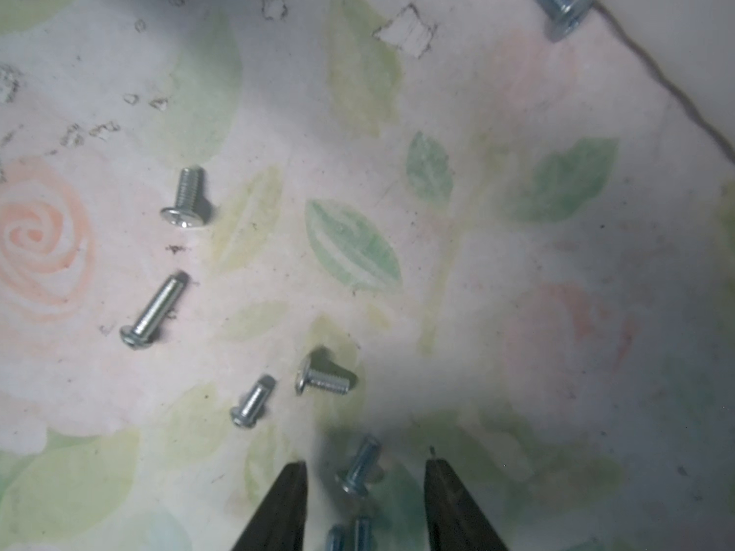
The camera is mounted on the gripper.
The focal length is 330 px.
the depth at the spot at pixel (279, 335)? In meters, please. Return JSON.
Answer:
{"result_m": 0.106}
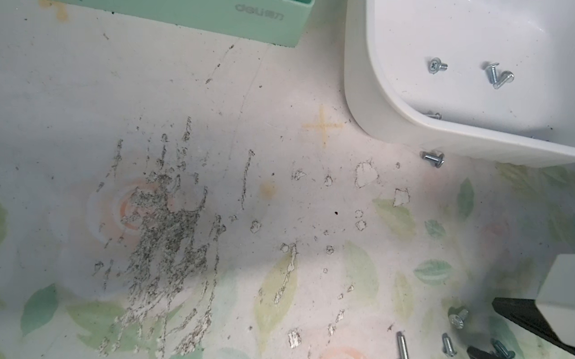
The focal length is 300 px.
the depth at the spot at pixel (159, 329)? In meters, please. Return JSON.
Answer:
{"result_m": 0.193}
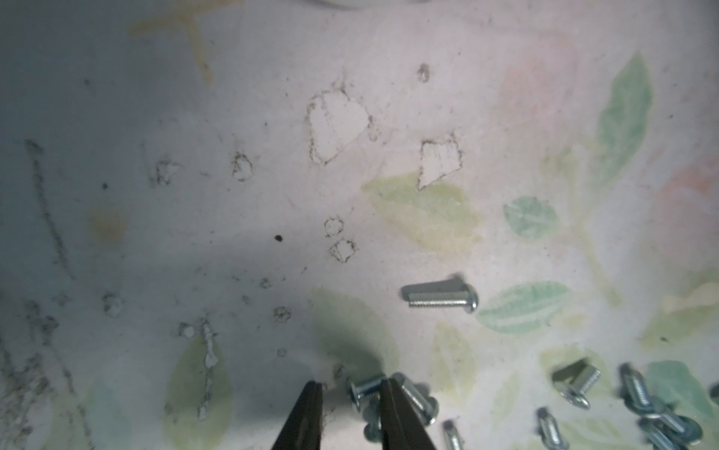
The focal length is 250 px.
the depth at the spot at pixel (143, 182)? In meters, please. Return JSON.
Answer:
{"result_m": 0.079}
